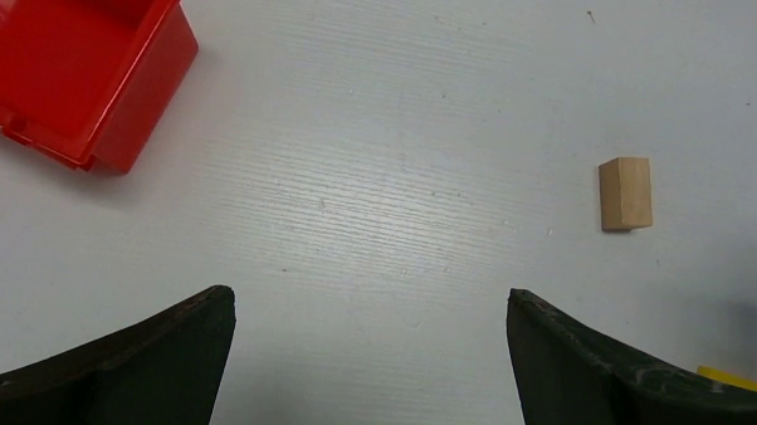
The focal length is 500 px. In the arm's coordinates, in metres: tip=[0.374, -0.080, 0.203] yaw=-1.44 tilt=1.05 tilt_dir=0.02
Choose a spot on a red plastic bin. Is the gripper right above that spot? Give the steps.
Red plastic bin: pixel (94, 43)
Spot straight below the gripper: (327, 309)
Error right in the picture ≈ -0.159 m
Error up in the picture ≈ 0.175 m
Picture right, in the arm's axes = (cos(yaw), sin(yaw)) = (cos(-1.44), sin(-1.44)) = (0.130, -0.991)
Picture up, in the arm's axes = (-sin(yaw), cos(yaw)) = (0.991, 0.130)
Move = error right * picture right + error up * picture up = -0.159 * (0.130, -0.991) + 0.175 * (0.991, 0.130) = (0.153, 0.180) m
Goal = tip + move = (0.374, -0.080) + (0.153, 0.180) = (0.527, 0.100) m
Length of the move = sqrt(0.153^2 + 0.180^2) = 0.236 m
Lined up (within 0.02 m)? 0.236 >= 0.02, so no
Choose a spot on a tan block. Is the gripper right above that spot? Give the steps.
Tan block: pixel (625, 181)
Spot straight below the gripper: (327, 309)
Error right in the picture ≈ 0.206 m
Error up in the picture ≈ 0.090 m
Picture right, in the arm's axes = (cos(yaw), sin(yaw)) = (cos(-1.44), sin(-1.44)) = (0.130, -0.991)
Picture up, in the arm's axes = (-sin(yaw), cos(yaw)) = (0.991, 0.130)
Move = error right * picture right + error up * picture up = 0.206 * (0.130, -0.991) + 0.090 * (0.991, 0.130) = (0.116, -0.192) m
Goal = tip + move = (0.374, -0.080) + (0.116, -0.192) = (0.490, -0.272) m
Length of the move = sqrt(0.116^2 + (-0.192)^2) = 0.224 m
Lined up (within 0.02 m)? 0.224 >= 0.02, so no
